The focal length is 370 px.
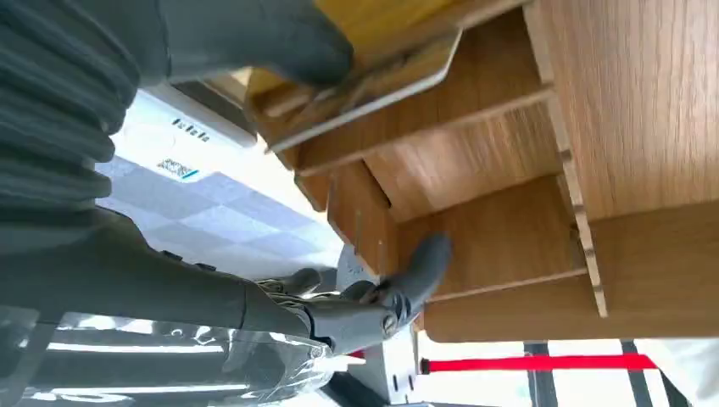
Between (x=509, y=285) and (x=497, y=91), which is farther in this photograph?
(x=509, y=285)

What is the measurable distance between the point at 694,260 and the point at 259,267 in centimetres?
335.8

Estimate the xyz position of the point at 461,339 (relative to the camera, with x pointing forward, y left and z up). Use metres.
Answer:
(0.208, -0.058, -0.076)

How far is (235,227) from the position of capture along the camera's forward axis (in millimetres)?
2436

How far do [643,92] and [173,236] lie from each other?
2875 millimetres

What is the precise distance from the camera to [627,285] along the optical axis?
17.5 cm

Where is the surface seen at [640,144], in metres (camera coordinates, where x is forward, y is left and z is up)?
(0.159, -0.123, 0.027)

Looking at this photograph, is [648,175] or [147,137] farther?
[147,137]

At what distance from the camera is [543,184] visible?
7.14 inches

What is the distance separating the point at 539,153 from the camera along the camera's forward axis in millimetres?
174

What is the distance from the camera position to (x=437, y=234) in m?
0.199

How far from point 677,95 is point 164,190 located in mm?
2171

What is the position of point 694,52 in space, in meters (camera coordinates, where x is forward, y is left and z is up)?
(0.132, -0.121, 0.056)

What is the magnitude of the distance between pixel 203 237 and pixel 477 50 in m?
2.773

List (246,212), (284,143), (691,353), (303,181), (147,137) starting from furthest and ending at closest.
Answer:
1. (246,212)
2. (691,353)
3. (147,137)
4. (303,181)
5. (284,143)

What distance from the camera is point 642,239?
0.179 meters

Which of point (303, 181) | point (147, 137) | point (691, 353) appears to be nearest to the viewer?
point (303, 181)

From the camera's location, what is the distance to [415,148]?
18.8 centimetres

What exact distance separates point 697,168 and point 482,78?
0.390 ft

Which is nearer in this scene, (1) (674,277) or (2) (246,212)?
(1) (674,277)

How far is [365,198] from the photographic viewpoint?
0.667ft

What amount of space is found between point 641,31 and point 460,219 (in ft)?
0.362

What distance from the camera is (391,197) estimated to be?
0.710ft
